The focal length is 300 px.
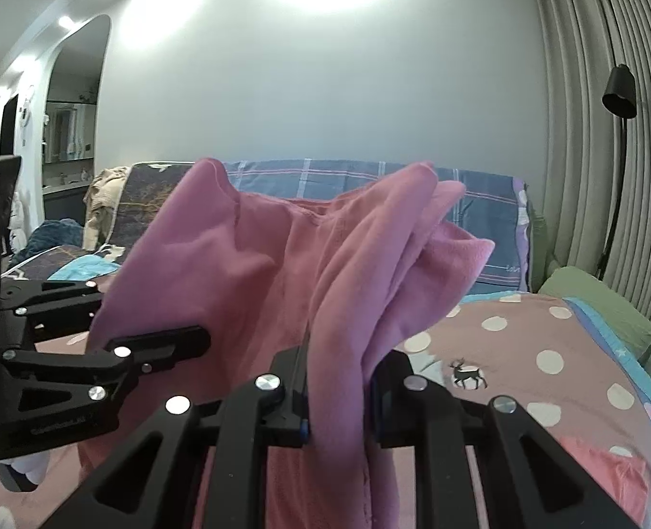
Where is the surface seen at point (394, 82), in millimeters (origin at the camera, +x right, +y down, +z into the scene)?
(305, -823, 1130)

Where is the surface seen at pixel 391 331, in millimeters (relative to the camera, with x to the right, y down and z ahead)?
(23, 24, 101)

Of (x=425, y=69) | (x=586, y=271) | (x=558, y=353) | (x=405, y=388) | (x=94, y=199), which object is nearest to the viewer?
(x=405, y=388)

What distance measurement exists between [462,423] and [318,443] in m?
0.042

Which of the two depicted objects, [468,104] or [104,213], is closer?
[468,104]

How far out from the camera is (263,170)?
1.213 metres

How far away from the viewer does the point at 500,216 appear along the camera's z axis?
100.9 cm

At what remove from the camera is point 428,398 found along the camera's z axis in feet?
0.240

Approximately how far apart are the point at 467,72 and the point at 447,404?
1.496m

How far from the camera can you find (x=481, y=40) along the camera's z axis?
38.56 inches

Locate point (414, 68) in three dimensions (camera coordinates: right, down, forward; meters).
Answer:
(0.404, -0.901, 1.094)

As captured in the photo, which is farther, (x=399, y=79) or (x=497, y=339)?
(x=399, y=79)

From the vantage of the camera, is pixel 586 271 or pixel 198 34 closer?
pixel 586 271

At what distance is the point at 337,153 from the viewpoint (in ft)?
4.071

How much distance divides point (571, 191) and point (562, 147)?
0.777ft

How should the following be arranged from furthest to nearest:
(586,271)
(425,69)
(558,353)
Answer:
(425,69)
(586,271)
(558,353)

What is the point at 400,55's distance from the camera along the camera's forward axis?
1088 mm

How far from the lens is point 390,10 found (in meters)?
1.018

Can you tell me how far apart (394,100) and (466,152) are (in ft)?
1.320

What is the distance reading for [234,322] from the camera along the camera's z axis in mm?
168

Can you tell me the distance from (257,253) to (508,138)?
1.414m

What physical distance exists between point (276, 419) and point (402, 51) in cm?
148.8

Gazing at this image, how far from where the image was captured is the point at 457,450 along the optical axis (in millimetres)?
53
